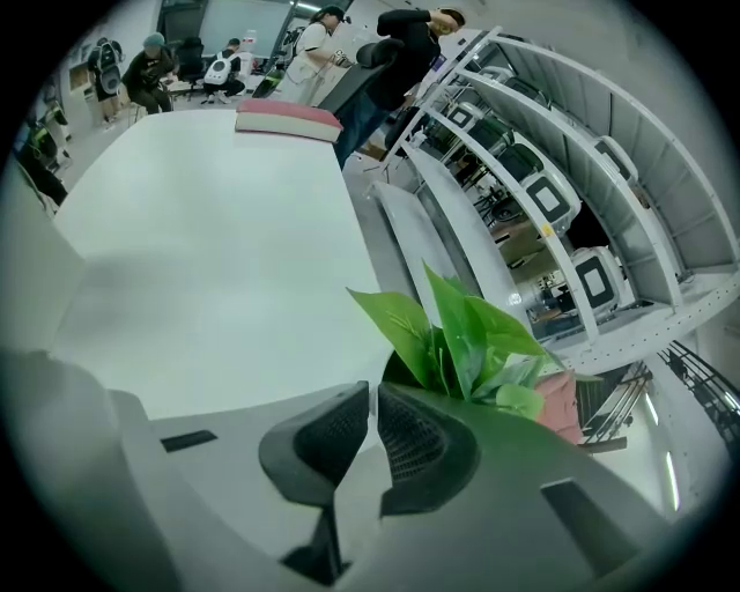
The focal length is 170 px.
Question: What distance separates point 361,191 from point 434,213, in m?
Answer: 0.87 meters.

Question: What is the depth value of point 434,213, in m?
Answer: 1.86 meters.

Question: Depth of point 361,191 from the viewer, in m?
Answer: 1.68 meters.

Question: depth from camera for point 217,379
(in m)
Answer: 0.12 meters.

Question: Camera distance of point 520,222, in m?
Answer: 1.59 meters.

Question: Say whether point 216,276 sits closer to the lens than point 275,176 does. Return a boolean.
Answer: True

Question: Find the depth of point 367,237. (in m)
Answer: 1.46 meters.

